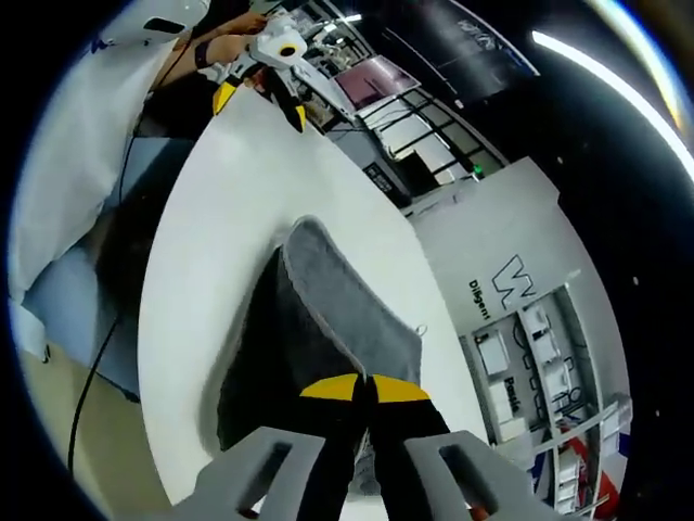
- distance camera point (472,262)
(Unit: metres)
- About 2.611m from the camera.
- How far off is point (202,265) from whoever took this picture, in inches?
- It's about 6.9in away.
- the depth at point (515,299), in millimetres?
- 2252mm, roughly.
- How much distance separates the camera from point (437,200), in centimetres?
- 261.1cm.
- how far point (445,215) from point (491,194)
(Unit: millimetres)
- My estimate is 707mm.
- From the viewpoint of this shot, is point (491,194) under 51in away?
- no
